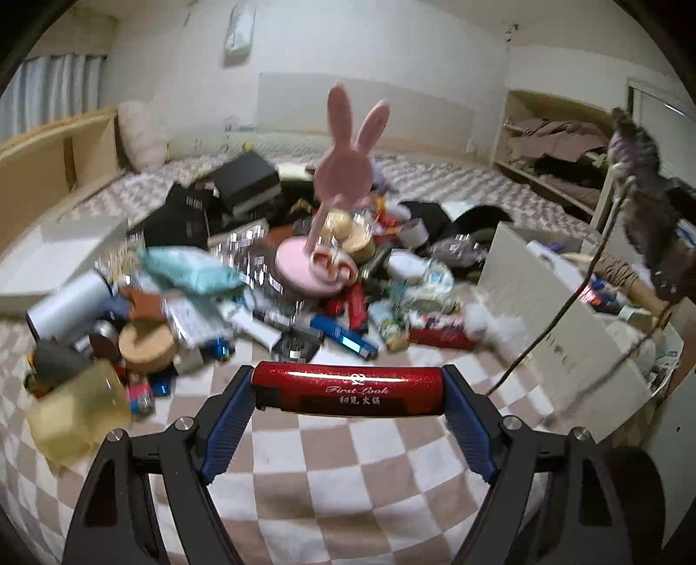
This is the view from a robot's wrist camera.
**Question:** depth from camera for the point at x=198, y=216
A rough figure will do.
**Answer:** 33 centimeters

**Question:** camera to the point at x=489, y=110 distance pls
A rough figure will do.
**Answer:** 112 centimeters

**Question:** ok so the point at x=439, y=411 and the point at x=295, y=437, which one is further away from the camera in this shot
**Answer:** the point at x=295, y=437

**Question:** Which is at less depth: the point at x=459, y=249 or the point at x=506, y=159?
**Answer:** the point at x=459, y=249

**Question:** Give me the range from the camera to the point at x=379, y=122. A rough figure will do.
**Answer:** 24 centimeters

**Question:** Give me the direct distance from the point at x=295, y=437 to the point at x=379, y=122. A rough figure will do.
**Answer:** 31 centimeters

